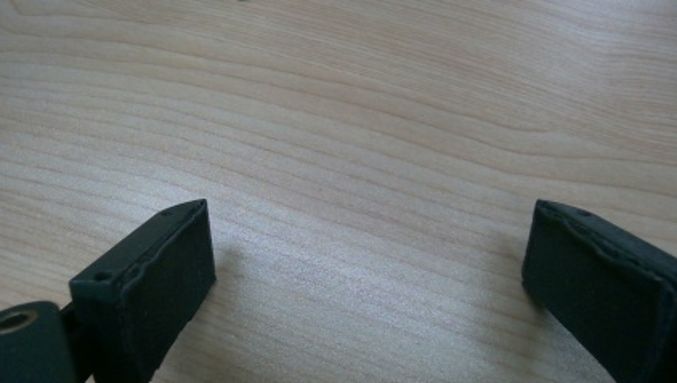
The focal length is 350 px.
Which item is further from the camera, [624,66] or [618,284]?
[624,66]

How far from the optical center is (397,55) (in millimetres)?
138

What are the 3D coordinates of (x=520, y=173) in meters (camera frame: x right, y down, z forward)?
(0.059, -0.006, 0.113)

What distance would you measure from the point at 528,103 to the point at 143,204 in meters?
0.137

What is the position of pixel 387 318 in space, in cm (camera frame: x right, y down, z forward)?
(1.3, 3.4, 9.3)

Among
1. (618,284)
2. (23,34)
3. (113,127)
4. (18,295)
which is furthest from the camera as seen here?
(23,34)

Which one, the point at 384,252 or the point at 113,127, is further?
the point at 113,127

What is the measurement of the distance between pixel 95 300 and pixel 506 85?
140 millimetres

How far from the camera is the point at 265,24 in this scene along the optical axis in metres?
0.146

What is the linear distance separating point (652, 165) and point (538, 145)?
0.120 ft

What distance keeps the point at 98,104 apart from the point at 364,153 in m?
0.099

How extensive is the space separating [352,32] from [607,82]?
100mm

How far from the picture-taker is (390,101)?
12.7 cm

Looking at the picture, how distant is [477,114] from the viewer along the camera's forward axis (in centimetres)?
12.5

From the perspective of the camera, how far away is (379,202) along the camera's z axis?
10.8 centimetres

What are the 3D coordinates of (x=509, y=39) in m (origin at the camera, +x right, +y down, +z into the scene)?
(0.070, -0.063, 0.143)

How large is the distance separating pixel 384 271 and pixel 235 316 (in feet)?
0.139

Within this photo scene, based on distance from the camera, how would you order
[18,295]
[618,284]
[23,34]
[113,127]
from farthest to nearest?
[23,34], [113,127], [18,295], [618,284]

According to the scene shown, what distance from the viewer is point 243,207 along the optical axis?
107 mm

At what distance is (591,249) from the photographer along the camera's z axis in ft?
0.222

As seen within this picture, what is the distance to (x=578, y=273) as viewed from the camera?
0.235 ft

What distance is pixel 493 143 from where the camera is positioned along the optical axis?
0.390 ft

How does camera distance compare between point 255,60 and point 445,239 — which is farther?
point 255,60
